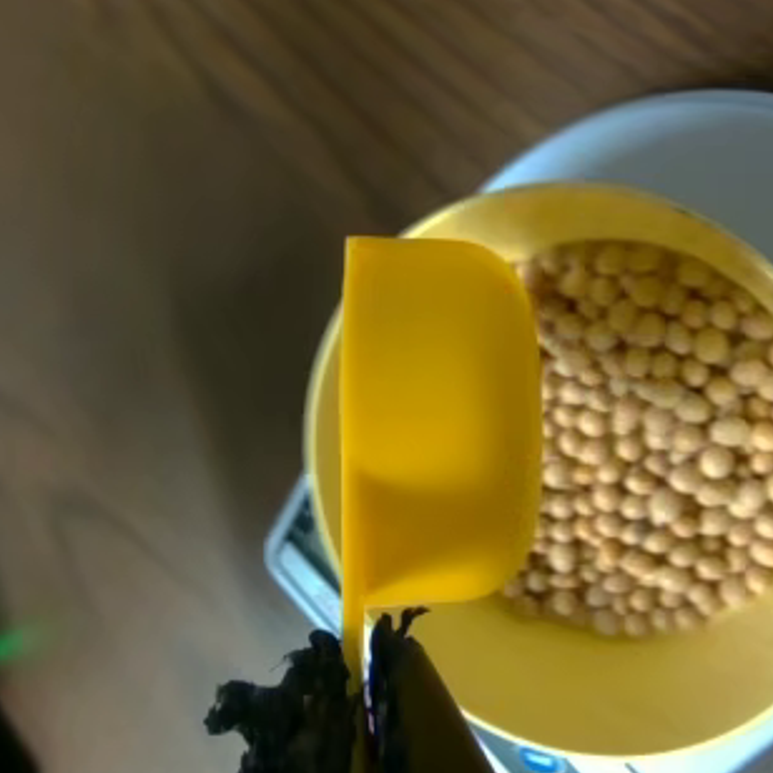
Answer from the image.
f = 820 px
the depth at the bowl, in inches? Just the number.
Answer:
7.3
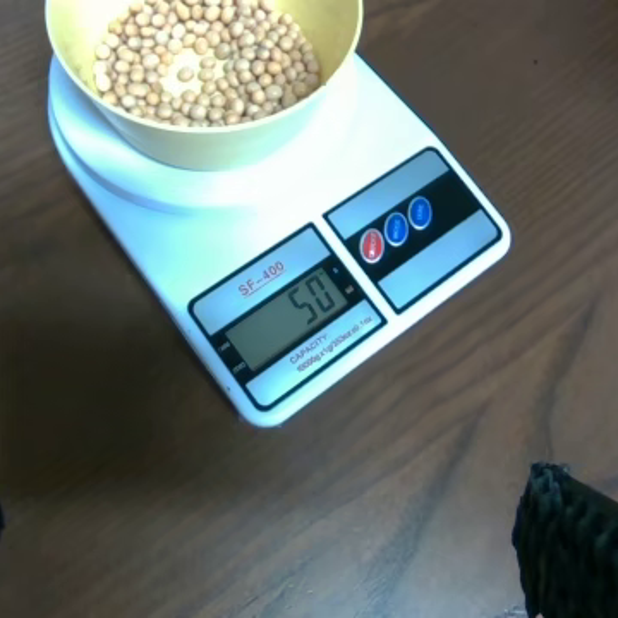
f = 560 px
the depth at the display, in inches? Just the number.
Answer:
9.4
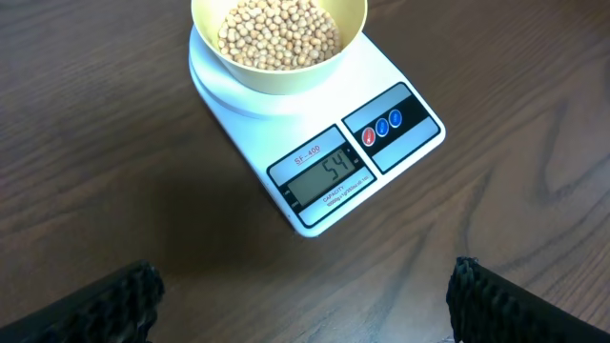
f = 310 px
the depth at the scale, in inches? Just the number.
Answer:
9.6
